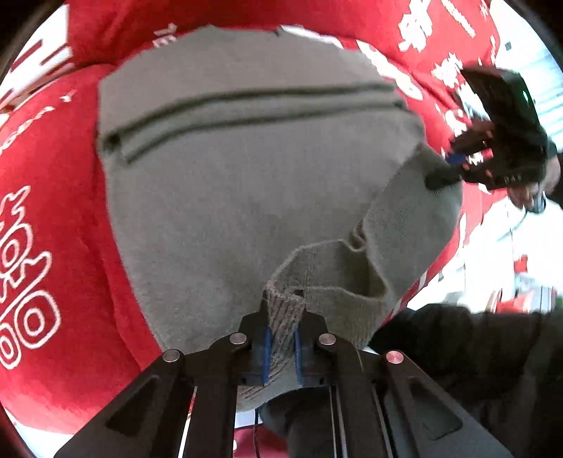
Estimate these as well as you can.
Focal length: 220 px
the surface at (165, 191) distance from the grey knitted garment seen at (239, 183): 2.3 in
more distant of the surface at (387, 154) / the surface at (215, 227): the surface at (387, 154)
the surface at (217, 354) distance from lens: 2.7 in
camera-nearest of the grey knitted garment seen at (239, 183) and the surface at (264, 352): the surface at (264, 352)
lens-to-surface at (359, 96) distance: 8.1 in
the surface at (149, 205) depth from viewpoint: 5.5 in
